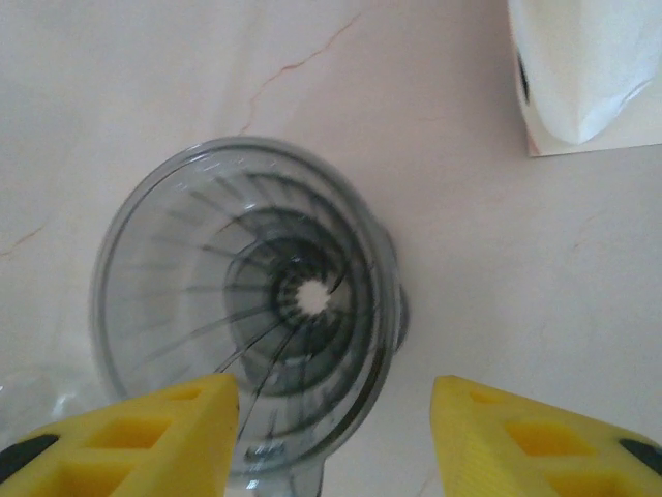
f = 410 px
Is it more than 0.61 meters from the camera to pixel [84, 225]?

No.

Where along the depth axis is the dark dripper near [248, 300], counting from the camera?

Roughly 18.2 centimeters.

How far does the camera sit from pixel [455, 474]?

Roughly 7.8 centimeters.

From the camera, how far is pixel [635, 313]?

Roughly 16.2 centimeters.

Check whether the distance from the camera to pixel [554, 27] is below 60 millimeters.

No.

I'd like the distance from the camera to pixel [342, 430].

Roughly 11.2 centimeters.

